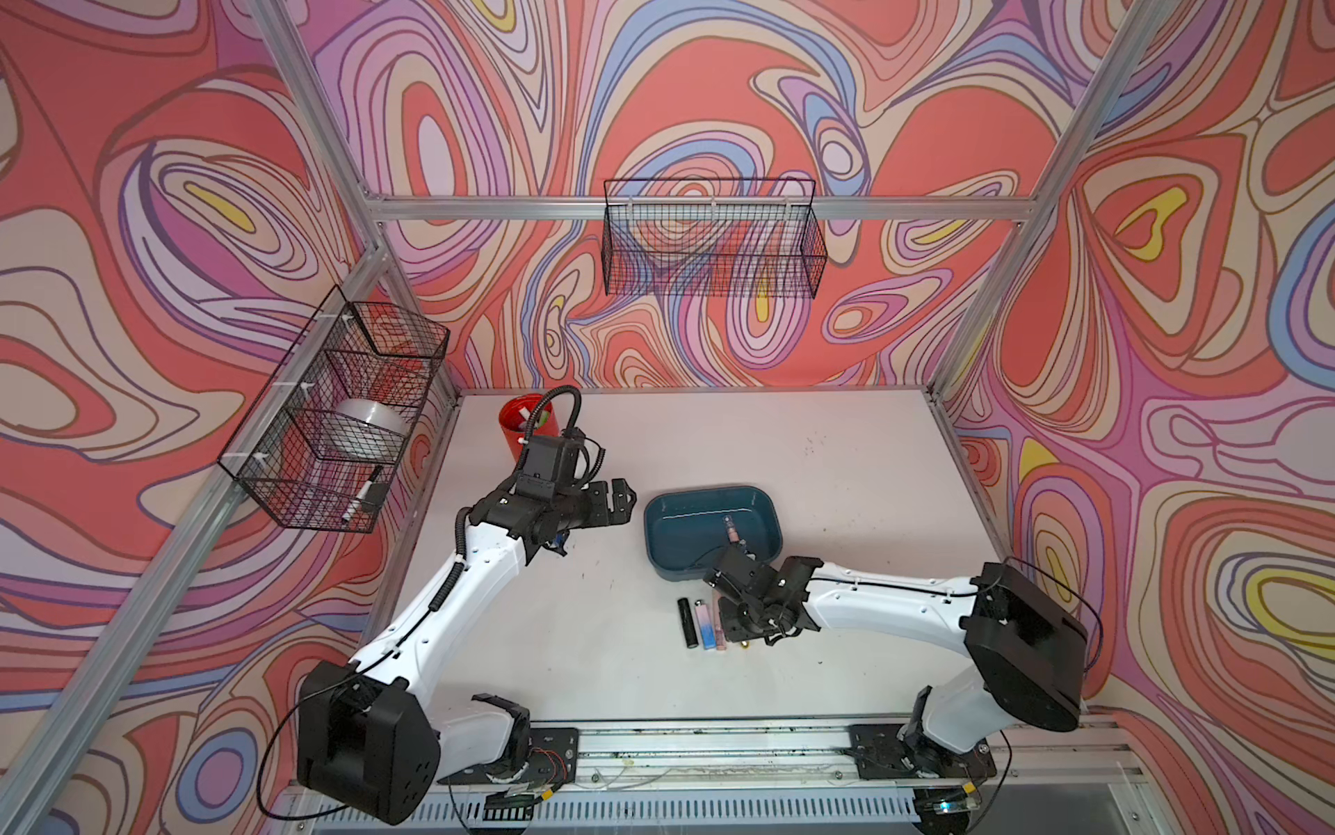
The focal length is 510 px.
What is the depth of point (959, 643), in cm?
46.3
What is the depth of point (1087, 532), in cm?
82.1
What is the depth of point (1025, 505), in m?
0.973
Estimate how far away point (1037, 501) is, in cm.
94.6
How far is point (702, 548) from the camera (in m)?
0.953
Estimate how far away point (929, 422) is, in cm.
118.2
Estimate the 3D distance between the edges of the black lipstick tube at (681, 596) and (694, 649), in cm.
8.7
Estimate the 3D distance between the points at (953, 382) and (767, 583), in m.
0.839
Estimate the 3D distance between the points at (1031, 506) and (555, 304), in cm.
102.0
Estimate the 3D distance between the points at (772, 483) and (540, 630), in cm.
52.9
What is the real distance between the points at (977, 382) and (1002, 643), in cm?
84.5
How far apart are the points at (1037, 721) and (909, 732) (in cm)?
25.0
